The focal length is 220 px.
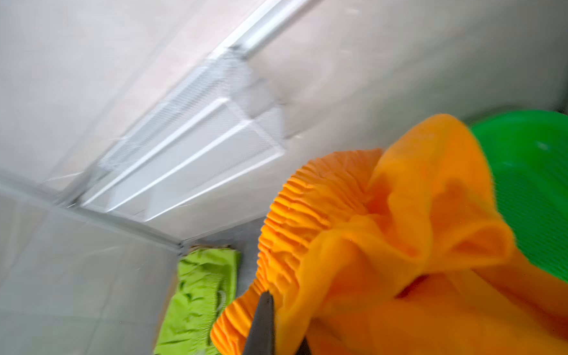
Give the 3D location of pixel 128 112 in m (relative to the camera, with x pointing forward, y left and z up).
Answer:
(0.395, 0.290, 0.114)

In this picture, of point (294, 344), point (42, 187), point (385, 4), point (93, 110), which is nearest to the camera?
point (294, 344)

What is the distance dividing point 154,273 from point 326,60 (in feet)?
3.098

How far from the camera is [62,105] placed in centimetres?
37.6

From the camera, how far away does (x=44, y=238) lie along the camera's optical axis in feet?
2.021

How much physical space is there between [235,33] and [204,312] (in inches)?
24.42

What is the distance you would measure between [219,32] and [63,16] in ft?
0.660

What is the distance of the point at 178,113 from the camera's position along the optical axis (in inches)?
13.96

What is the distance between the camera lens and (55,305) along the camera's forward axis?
0.598 metres

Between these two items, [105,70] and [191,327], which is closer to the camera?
[105,70]

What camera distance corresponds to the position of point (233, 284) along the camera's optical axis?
2.038ft

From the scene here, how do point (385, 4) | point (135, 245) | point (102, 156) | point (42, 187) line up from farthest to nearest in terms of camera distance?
point (135, 245)
point (42, 187)
point (102, 156)
point (385, 4)

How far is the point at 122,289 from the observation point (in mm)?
748

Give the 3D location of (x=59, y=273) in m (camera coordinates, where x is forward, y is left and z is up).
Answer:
(0.623, 0.670, -0.267)

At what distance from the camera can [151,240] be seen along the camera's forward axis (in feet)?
2.849

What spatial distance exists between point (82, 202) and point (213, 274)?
0.429m

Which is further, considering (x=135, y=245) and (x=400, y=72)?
(x=135, y=245)

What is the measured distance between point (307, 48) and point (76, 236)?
869 mm

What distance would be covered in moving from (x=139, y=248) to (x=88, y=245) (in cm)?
16.4

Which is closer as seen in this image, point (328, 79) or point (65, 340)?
point (328, 79)

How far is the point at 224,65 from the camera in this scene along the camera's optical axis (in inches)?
11.89

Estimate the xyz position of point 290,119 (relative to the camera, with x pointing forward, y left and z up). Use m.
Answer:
(0.439, -0.012, 0.110)

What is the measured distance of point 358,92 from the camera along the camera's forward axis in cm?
39.9
